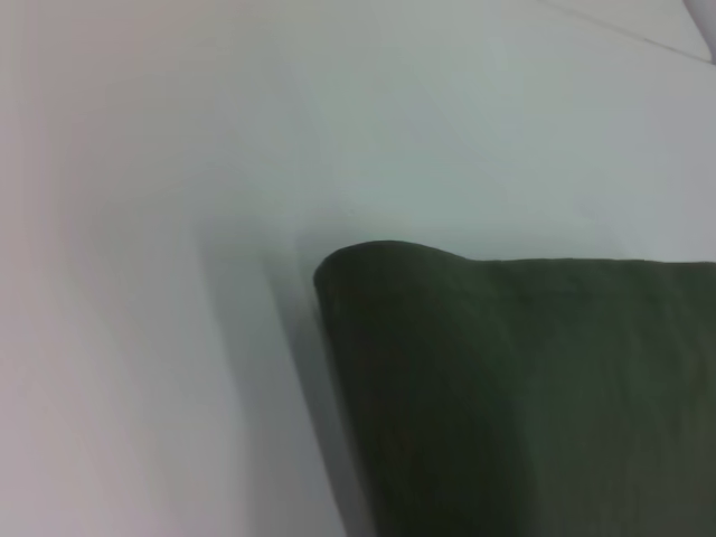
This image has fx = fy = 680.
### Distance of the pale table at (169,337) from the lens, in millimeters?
It's roughly 195 millimeters from the lens.

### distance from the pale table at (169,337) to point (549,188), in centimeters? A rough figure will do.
25 centimeters or so.

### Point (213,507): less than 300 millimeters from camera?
Yes

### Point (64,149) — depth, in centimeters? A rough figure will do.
Roughly 20 centimeters from the viewpoint.

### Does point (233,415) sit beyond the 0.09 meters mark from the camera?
Yes

